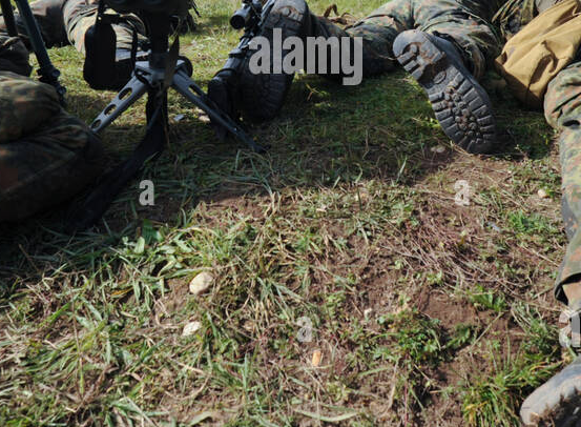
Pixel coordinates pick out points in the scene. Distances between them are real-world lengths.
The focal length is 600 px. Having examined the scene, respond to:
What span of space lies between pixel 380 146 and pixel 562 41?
143cm

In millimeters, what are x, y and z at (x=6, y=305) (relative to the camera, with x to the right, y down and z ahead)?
(-1337, 407, 3021)

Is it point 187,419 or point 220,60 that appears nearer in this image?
point 187,419

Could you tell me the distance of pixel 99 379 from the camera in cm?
269

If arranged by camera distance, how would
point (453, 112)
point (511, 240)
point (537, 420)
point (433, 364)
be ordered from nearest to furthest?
point (537, 420)
point (433, 364)
point (511, 240)
point (453, 112)

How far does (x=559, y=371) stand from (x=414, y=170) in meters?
1.68

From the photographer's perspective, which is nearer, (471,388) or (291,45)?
(471,388)

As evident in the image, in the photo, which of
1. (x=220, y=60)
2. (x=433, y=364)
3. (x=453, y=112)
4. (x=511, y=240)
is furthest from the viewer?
(x=220, y=60)

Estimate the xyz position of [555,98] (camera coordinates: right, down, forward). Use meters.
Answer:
(1.65, -0.73, 3.65)

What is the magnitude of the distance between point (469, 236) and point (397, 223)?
39cm

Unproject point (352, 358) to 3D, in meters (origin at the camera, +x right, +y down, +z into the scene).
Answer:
(0.27, 0.59, 2.71)

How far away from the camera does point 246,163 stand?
4.01m

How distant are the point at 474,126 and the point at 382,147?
639mm

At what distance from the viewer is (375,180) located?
149 inches

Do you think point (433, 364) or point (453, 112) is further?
point (453, 112)

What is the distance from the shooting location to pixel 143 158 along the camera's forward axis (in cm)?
374

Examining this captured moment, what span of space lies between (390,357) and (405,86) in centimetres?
321

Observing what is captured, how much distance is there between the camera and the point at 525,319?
111 inches

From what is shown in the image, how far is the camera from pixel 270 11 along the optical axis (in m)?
4.51

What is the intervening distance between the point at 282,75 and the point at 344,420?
2672 mm

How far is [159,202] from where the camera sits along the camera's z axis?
144 inches

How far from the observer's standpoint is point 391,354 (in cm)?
268

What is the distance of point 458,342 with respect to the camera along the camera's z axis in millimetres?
2725
